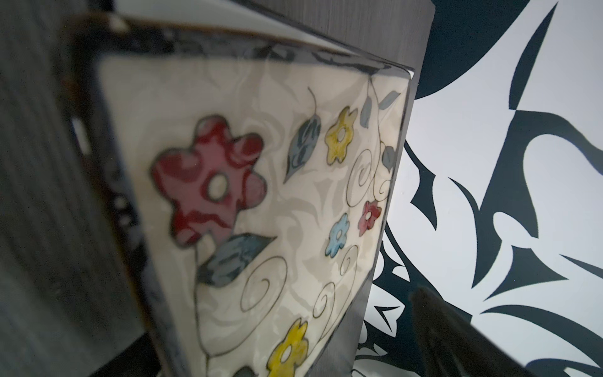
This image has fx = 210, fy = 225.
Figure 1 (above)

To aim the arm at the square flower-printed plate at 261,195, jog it 0.020 m to the left and 0.040 m up.
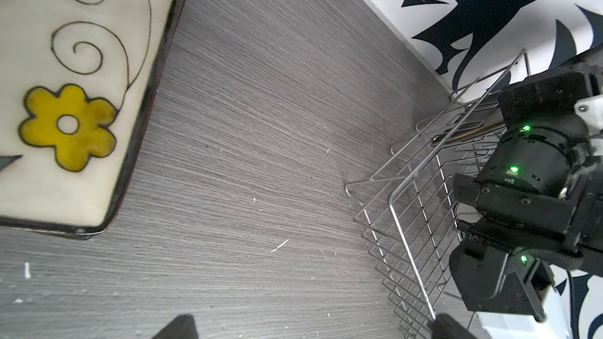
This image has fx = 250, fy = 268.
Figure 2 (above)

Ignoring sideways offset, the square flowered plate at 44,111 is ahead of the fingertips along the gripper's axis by 0.097 m.
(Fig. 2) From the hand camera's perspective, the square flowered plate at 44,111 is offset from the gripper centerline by 0.059 m up.
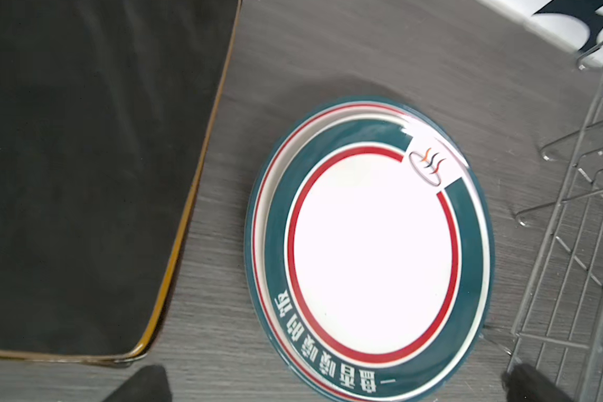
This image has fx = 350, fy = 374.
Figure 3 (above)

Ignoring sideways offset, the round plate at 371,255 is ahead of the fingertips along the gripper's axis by 0.152 m.
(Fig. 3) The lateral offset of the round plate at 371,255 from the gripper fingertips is 0.031 m to the right.
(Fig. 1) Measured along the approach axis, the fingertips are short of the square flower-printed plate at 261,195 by 0.020 m.
